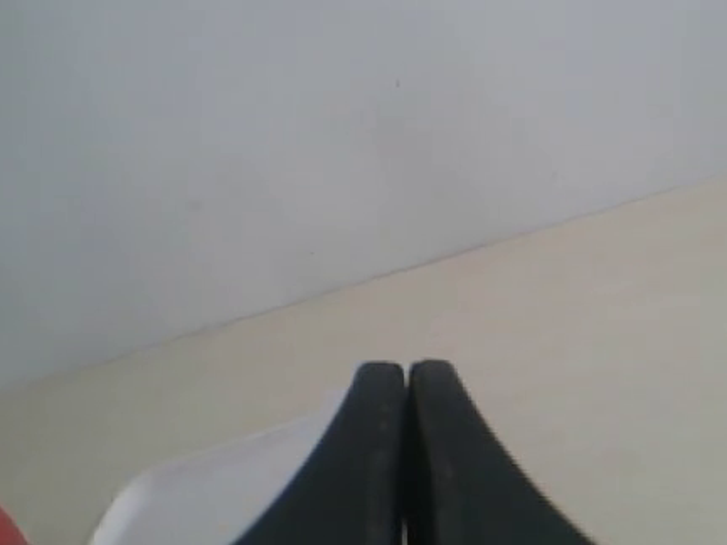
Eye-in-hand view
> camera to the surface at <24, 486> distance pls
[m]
0.730 meters
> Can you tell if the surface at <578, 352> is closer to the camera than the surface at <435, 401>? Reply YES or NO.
NO
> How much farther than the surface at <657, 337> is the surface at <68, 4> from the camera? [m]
0.185 meters
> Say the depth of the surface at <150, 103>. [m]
0.713 meters
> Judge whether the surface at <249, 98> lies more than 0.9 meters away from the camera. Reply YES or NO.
NO
